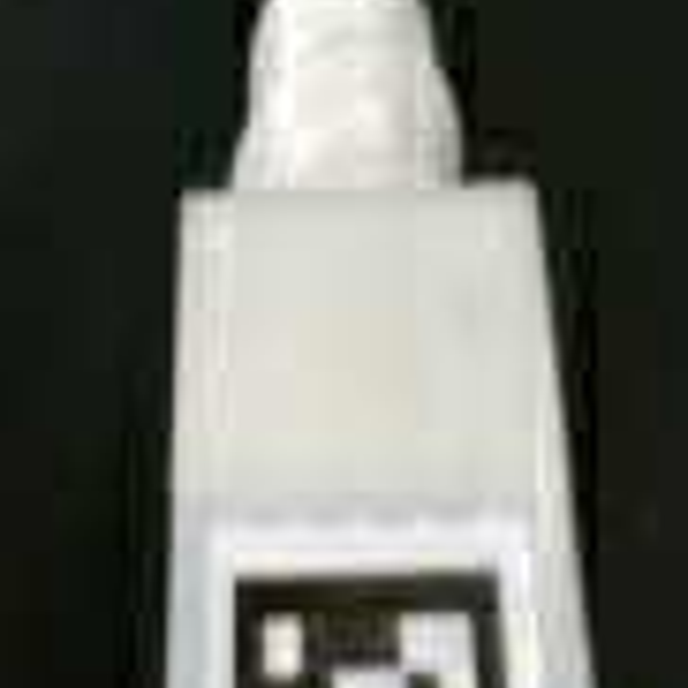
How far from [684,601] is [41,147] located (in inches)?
3.35

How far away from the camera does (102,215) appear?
0.150 metres

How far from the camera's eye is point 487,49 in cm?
16.4

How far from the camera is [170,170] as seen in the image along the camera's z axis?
0.503ft

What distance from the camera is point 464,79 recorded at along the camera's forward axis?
161mm

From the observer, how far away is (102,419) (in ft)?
0.452

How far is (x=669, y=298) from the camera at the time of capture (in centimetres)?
14.7

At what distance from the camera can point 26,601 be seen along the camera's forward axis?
0.420 ft

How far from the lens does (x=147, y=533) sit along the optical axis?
132 millimetres

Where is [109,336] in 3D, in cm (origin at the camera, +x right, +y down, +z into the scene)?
(-2.8, -0.1, 14.2)

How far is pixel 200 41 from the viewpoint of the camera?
163 millimetres

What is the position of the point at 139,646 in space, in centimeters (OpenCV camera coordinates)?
(-2.2, 1.8, 12.6)

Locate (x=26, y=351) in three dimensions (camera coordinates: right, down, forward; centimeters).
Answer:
(-3.8, 0.1, 14.1)
